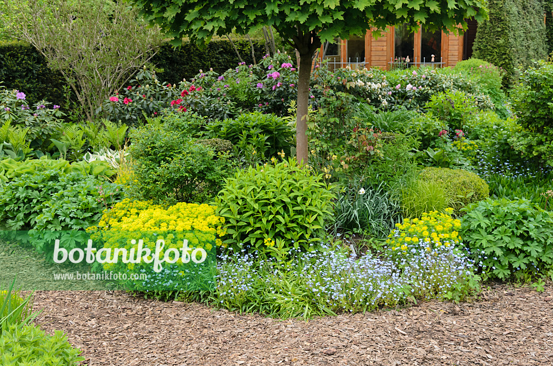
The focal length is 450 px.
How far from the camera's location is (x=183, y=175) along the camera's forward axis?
464 cm

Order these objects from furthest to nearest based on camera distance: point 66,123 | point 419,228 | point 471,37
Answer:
point 471,37 > point 66,123 > point 419,228

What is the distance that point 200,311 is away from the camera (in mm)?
3635

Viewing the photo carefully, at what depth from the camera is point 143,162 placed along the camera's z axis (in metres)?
4.69

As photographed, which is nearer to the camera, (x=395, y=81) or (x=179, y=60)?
(x=395, y=81)

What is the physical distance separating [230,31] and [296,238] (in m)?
2.24

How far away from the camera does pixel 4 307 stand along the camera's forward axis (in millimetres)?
2689

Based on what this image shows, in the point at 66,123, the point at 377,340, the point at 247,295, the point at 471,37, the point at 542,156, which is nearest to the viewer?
the point at 377,340

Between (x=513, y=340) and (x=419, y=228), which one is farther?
(x=419, y=228)

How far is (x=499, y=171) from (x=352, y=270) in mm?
3640

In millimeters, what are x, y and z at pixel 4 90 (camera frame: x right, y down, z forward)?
(-4723, -1599, 7793)

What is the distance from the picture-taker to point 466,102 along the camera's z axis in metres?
7.38

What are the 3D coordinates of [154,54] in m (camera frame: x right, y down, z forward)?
(-2.64, -2.78, 9.73)

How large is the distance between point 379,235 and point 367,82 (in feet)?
13.8

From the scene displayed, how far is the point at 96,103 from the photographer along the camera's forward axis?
8.85 meters

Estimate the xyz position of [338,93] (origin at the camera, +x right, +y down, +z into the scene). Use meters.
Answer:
(0.74, -1.07, 5.36)

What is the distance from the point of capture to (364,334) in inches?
124

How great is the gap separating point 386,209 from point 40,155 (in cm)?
527

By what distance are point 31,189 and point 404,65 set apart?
12001mm

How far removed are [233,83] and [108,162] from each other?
282cm

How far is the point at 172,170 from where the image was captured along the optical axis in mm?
4543

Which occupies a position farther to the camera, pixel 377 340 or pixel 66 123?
pixel 66 123

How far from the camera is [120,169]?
6.02 metres
